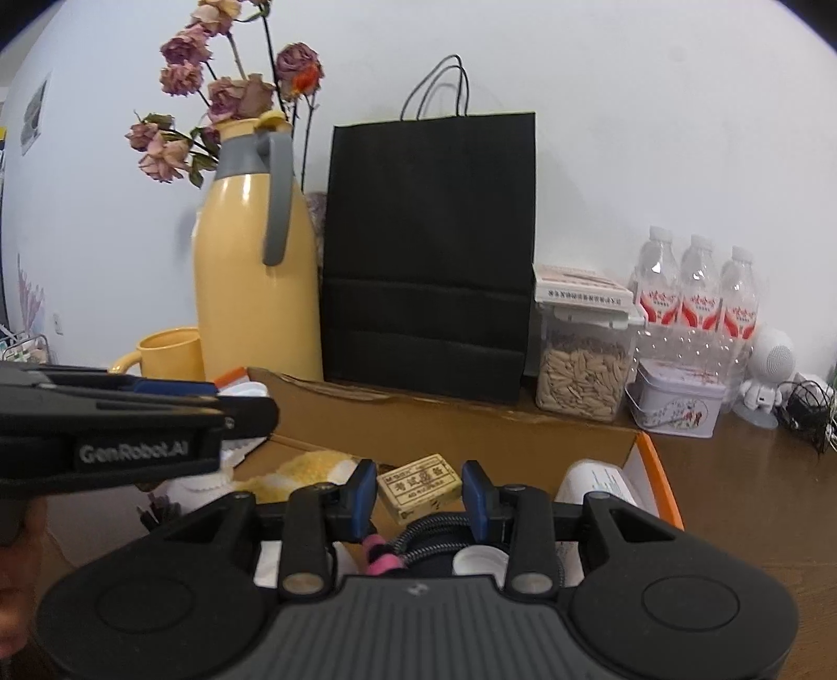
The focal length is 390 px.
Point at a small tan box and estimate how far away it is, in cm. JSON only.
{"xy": [420, 484], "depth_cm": 14.2}
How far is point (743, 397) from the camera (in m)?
0.408
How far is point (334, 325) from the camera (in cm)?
48.3
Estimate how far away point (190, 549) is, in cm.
5.9
